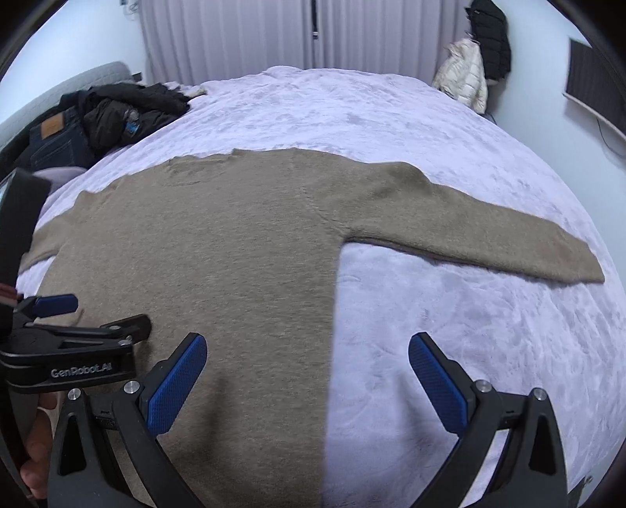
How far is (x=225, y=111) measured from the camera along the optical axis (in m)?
0.52

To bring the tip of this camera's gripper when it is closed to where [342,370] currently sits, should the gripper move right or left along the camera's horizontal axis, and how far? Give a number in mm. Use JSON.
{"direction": "right", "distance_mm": 20}

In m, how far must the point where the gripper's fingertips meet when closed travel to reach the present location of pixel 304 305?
0.03

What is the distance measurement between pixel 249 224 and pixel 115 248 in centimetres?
18.6

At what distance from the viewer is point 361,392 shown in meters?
0.12

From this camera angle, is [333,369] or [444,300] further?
[444,300]

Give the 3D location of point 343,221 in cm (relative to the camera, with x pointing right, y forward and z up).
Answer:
(3.3, 20.9, 4.0)

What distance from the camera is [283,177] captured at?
0.27m

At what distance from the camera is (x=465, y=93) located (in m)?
0.99

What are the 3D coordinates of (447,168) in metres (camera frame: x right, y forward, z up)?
(0.199, 0.278, 0.139)

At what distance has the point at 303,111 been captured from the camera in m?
0.44

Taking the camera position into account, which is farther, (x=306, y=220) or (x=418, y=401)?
(x=306, y=220)

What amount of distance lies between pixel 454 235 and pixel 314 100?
51.5cm

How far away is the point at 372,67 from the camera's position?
1.24m

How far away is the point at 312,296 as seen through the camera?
16.4 centimetres

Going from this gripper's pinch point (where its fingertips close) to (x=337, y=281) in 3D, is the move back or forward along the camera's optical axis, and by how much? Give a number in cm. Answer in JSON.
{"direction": "forward", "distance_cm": 4.6}

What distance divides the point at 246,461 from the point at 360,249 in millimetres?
174

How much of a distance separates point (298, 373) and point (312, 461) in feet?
0.18

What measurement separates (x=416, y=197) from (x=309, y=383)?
0.690ft

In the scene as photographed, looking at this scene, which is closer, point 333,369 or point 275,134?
point 333,369

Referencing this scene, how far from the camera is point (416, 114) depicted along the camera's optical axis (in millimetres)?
389

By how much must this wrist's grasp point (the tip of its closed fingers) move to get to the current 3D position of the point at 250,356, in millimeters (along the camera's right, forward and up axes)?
(-36, 12, -20)

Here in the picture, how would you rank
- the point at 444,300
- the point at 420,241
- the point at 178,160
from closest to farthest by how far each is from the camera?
the point at 444,300 → the point at 420,241 → the point at 178,160

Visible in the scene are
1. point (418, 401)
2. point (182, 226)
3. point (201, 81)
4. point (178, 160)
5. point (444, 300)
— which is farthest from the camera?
point (201, 81)

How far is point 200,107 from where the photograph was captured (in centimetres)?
67.5

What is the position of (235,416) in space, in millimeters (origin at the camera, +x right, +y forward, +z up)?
(-42, 117, -88)

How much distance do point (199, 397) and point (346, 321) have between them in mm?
109
